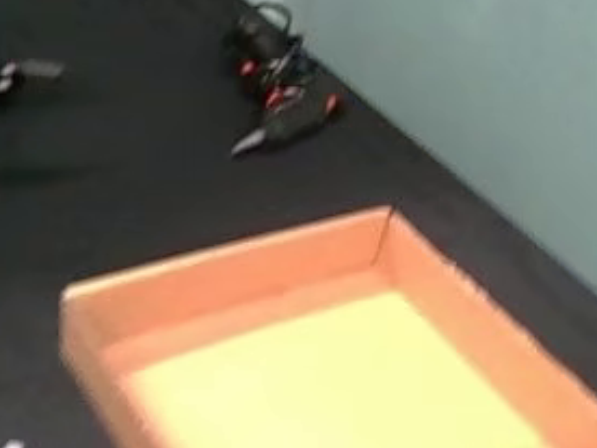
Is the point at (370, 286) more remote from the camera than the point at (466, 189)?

No.

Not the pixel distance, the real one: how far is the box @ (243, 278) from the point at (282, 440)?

97 mm.

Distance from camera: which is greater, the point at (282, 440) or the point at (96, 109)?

The point at (96, 109).

